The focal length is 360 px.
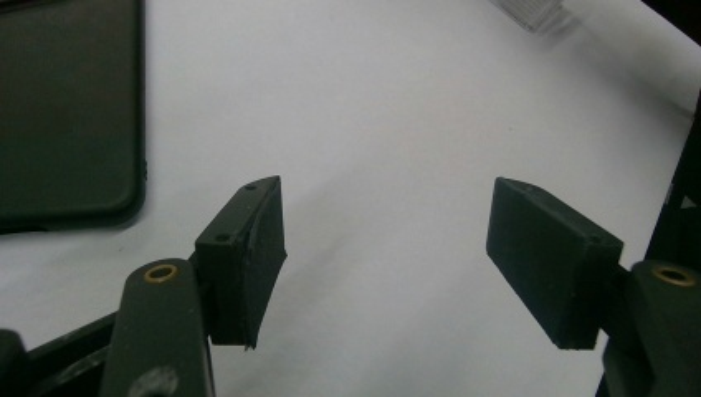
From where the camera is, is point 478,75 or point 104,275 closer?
point 104,275

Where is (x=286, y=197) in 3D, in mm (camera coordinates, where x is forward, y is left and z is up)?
(167, 30, 1)

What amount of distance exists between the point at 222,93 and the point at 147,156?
0.164 ft

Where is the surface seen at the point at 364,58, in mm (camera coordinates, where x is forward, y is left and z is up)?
(229, -9, 90)

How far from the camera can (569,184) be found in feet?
0.772

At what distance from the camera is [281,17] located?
0.223 metres

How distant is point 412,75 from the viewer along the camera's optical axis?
23.6 centimetres

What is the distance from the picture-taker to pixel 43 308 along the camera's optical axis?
0.394 feet

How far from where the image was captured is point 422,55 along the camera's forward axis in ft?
0.819

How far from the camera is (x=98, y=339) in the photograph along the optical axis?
0.201 ft

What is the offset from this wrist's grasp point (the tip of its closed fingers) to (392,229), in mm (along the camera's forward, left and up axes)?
(65, -11, -13)

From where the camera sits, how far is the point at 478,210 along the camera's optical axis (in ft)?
0.656

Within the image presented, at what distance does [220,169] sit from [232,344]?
0.343 ft

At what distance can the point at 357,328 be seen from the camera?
150mm

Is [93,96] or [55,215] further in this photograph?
[93,96]

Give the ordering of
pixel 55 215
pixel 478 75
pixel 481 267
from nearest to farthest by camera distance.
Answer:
pixel 55 215 < pixel 481 267 < pixel 478 75

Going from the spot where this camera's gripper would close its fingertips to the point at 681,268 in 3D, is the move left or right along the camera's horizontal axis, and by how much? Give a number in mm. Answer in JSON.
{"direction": "right", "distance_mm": 53}

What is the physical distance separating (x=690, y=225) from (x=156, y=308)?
1.133ft

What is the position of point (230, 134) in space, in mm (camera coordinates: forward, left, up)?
(173, 58, 31)

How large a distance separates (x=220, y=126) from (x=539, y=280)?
0.150 metres

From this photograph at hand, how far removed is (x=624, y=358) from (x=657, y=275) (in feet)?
0.053

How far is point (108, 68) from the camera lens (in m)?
0.159

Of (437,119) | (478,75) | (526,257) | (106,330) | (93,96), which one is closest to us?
(106,330)

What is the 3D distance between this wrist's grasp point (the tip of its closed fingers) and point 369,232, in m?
0.062

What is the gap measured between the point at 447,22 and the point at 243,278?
27.6 centimetres

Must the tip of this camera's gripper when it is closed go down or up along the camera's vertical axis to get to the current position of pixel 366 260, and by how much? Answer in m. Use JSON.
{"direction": "down", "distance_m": 0.026}

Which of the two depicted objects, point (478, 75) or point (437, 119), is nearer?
point (437, 119)
